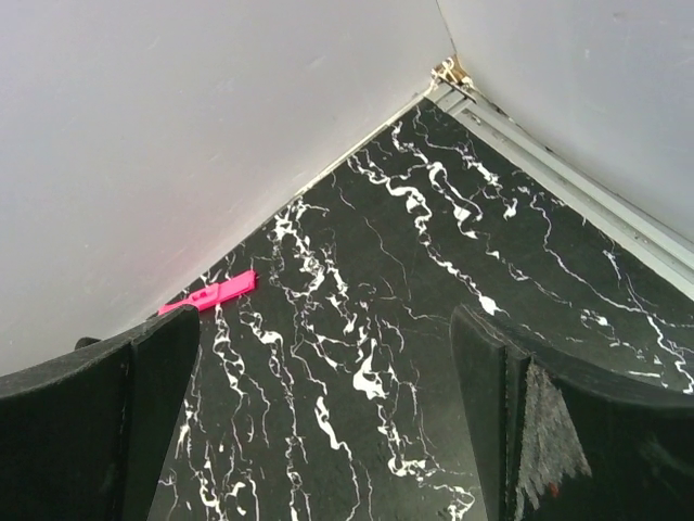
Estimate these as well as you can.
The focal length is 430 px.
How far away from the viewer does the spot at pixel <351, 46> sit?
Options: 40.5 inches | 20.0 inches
20.0 inches
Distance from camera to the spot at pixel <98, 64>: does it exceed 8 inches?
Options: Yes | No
Yes
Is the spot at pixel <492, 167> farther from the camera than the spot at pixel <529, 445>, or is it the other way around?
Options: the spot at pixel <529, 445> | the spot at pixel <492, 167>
the spot at pixel <492, 167>
